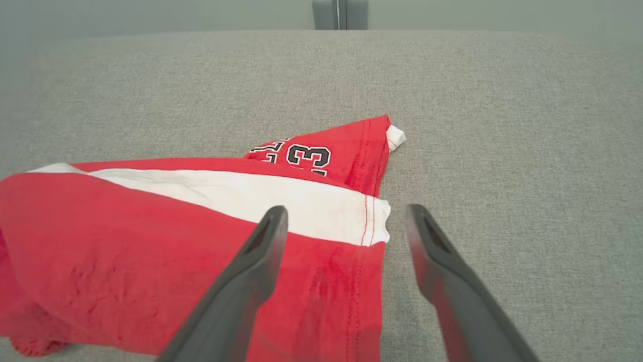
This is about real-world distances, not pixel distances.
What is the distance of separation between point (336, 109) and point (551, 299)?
0.22 meters

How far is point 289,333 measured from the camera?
6.13 inches

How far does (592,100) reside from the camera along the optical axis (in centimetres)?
26.1

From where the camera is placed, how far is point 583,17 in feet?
1.78

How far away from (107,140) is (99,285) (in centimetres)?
16.5

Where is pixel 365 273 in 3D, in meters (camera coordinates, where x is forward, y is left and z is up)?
(0.165, -0.025, -0.052)

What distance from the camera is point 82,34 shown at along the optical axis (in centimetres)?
68.0

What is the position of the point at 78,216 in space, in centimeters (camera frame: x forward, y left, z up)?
(17.0, 13.7, -2.0)

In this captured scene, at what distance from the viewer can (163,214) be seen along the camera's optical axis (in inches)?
6.95

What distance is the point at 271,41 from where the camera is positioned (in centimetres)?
33.8

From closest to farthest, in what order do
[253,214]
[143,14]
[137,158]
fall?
[253,214]
[137,158]
[143,14]

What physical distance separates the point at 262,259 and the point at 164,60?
0.33m

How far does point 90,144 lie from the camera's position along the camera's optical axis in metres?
0.28

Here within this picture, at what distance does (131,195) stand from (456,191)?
22.5cm

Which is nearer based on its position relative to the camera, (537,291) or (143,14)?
(537,291)

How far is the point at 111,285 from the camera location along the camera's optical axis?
0.541 feet

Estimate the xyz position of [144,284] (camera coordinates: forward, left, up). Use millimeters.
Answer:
(168, 99, -58)

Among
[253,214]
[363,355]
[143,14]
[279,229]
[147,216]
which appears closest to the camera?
[279,229]

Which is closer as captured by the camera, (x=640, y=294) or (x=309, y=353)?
(x=309, y=353)

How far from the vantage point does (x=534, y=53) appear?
11.57 inches

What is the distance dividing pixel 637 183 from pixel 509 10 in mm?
480

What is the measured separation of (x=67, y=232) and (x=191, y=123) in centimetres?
14.2
